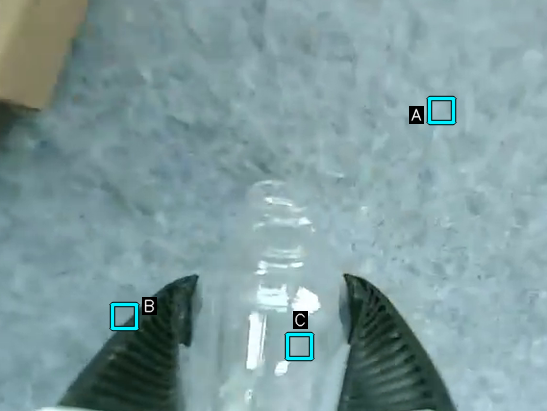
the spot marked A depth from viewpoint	15 cm
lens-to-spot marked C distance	14 cm
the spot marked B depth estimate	14 cm
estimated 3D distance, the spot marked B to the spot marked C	6 cm
